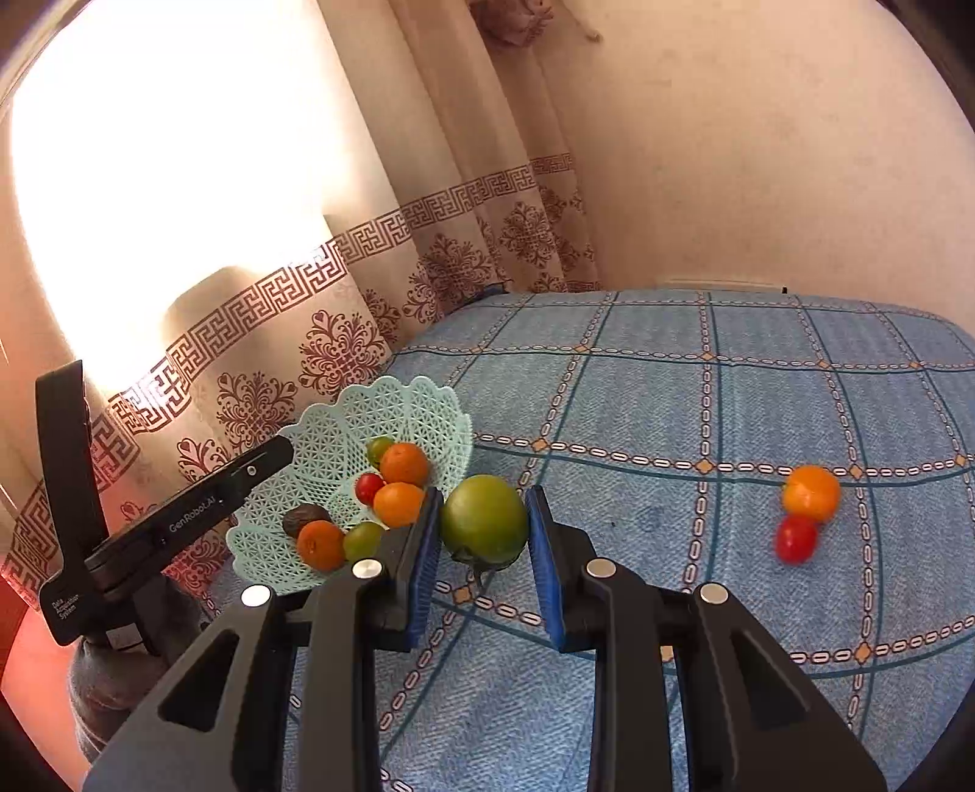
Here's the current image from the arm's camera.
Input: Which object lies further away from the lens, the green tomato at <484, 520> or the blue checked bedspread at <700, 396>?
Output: blue checked bedspread
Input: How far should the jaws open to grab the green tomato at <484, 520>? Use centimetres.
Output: 2.8
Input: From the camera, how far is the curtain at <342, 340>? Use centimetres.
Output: 43.4
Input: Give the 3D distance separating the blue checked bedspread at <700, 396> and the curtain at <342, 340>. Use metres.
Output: 0.393
